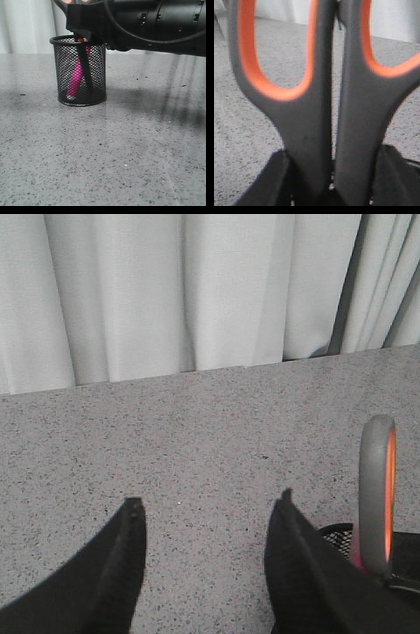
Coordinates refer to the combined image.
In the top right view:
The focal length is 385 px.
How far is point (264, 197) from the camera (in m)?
0.085
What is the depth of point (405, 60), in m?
0.519
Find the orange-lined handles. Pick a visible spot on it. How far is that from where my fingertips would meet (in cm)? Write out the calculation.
Where the fingertips would meet: at (337, 177), depth: about 11.7 cm
Orange-lined handles: at (315, 89), depth: about 9.7 cm
Forward = object depth - fingertip depth = 9.7 - 11.7 = -2.0 cm
Right of the fingertips: about -0.6 cm
Down from the fingertips: about -2.8 cm
Total distance = sqrt(forward^2 + right^2 + down^2) = sqrt((-2.0)^2 + (-0.6)^2 + (-2.8)^2) = 3.5 cm
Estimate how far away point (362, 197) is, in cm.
10.3
